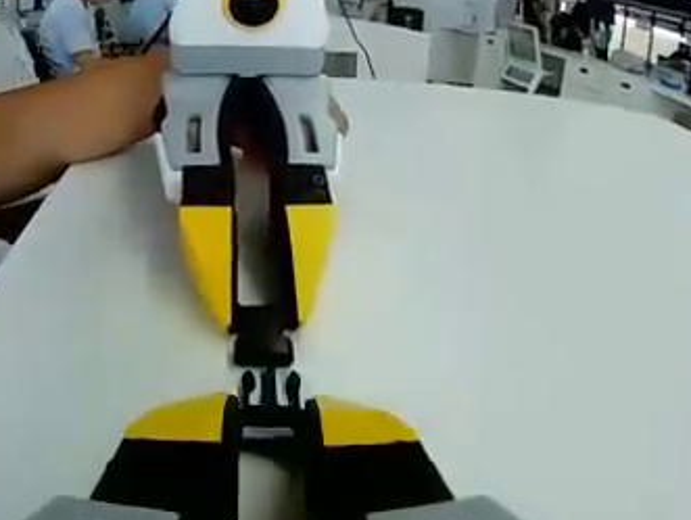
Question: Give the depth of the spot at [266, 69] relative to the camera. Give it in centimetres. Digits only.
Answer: 19.4

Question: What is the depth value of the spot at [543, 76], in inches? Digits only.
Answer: 120.7

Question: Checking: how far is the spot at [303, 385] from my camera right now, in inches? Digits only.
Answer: 5.8

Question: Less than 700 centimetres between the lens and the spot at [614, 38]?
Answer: Yep.

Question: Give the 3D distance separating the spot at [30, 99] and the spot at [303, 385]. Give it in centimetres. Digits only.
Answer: 29.1

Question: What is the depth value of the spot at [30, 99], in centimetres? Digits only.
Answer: 25.2

